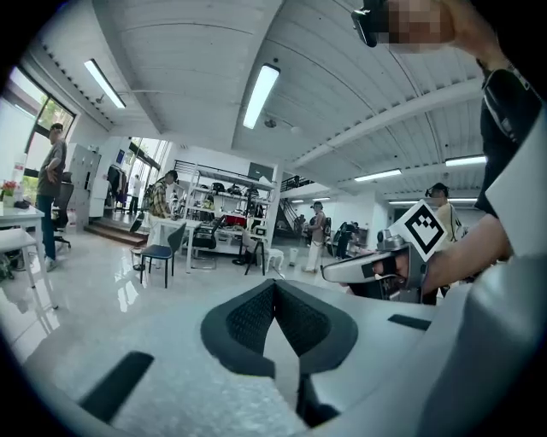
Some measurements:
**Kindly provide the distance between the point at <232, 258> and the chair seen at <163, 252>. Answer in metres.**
1.76

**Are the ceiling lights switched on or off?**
The ceiling lights are switched on.

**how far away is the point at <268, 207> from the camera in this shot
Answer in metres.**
3.54

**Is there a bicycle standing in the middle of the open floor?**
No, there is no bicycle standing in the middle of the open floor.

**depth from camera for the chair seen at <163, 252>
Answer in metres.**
1.27

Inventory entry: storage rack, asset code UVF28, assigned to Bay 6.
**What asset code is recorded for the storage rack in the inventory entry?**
The asset code recorded for the storage rack is UVF28.

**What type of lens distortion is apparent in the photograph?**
The photograph shows strong fisheye distortion, with dark, rounded corners.

